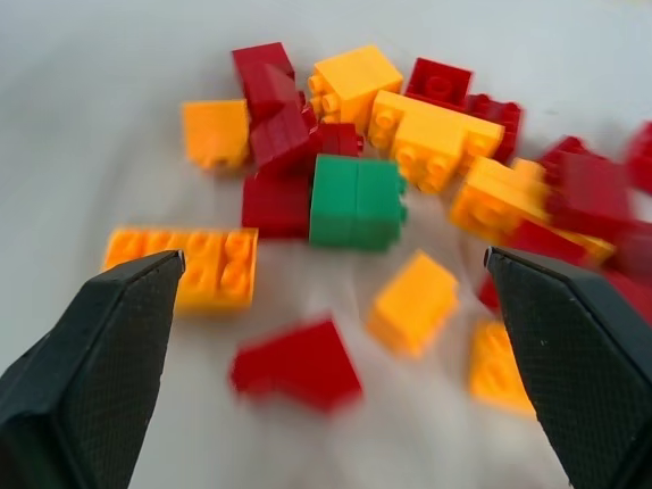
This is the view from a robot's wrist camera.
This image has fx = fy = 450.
the block at [411, 307] maximum length (cm):
4
